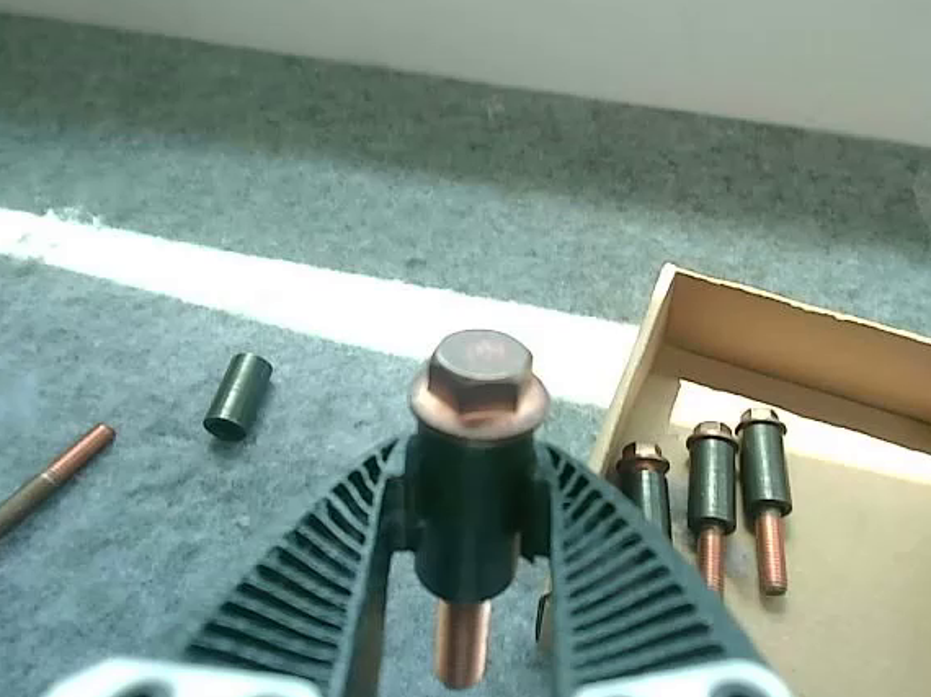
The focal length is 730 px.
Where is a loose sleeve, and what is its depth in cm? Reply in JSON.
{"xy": [240, 397], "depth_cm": 30.5}
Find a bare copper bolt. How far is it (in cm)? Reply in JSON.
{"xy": [36, 490], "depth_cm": 28.1}
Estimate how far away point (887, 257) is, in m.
0.39
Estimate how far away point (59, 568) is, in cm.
26.9
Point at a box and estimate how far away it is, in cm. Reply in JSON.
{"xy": [819, 353], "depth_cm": 31.5}
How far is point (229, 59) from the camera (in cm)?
50.2
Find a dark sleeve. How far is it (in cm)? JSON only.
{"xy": [479, 480], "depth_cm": 11.0}
